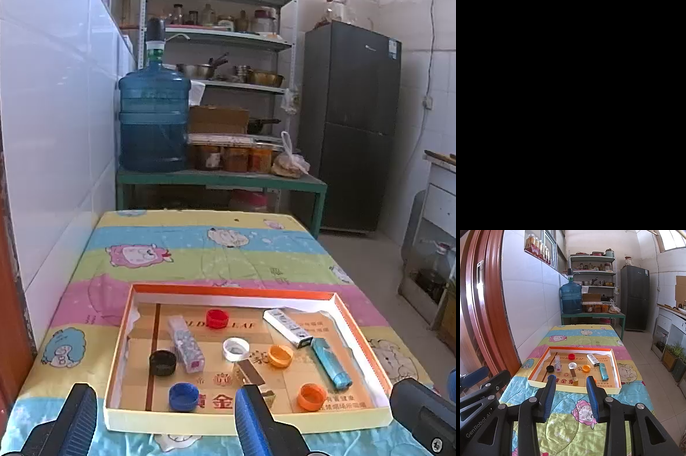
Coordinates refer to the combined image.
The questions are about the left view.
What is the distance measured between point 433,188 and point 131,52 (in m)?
1.635

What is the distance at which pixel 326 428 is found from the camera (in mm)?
303

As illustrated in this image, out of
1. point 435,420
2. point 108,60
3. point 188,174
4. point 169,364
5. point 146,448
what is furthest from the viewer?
point 188,174

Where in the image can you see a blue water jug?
(155, 125)

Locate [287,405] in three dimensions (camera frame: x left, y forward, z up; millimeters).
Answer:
(-68, 337, -179)

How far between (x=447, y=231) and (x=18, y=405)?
170.0 centimetres

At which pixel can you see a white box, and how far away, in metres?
[287, 328], 0.447 metres

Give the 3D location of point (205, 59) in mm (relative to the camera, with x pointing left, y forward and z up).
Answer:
(118, 2425, 1236)

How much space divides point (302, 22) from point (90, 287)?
8.328ft

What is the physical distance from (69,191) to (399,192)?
2.463m

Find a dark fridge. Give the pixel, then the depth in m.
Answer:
[350, 128], 2.271 m

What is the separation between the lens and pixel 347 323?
18.22 inches

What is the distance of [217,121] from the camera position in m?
1.405

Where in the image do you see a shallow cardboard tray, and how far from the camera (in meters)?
(209, 422), 0.281 meters

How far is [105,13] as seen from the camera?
837 mm

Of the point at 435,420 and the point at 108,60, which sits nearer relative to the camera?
the point at 435,420

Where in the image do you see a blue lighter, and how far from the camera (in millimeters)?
[332, 363], 390 millimeters

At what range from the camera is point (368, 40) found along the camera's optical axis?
6.717 ft

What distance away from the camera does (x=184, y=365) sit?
0.373 metres

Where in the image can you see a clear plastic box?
(185, 340)

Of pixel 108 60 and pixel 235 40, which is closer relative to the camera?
pixel 108 60

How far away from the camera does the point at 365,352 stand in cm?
40.3

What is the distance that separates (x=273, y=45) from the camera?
2.301 metres
